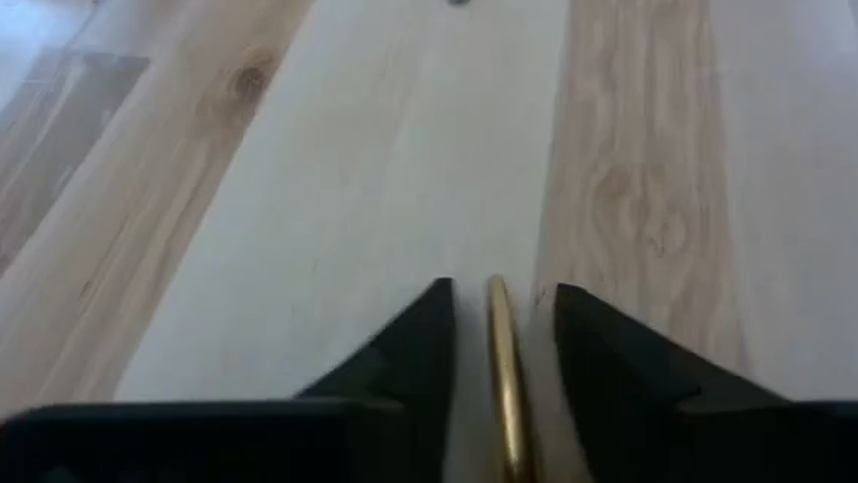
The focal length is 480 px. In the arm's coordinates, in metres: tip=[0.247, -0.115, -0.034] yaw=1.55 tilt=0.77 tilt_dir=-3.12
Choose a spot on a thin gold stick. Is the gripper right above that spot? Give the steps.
Thin gold stick: at (501, 380)
Where the gripper would land: (505, 304)
Offset right in the image ≈ -0.002 m
Offset up in the image ≈ -0.019 m
Image right, in the arm's axes = (cos(yaw), sin(yaw)) = (cos(1.55), sin(1.55)) = (0.021, 1.000)
Image up, in the arm's axes = (-sin(yaw), cos(yaw)) = (-1.000, 0.021)
Move = offset right × image right + offset up × image up = -0.002 × (0.021, 1.000) + (-0.019) × (-1.000, 0.021) = (0.019, -0.002) m
New position = tip + move = (0.247, -0.115) + (0.019, -0.002) = (0.266, -0.117) m
Distance to move = √(0.019² + (-0.002)²) = 0.019 m
Lined up (within 0.02 m)? 0.019 < 0.02, so yes
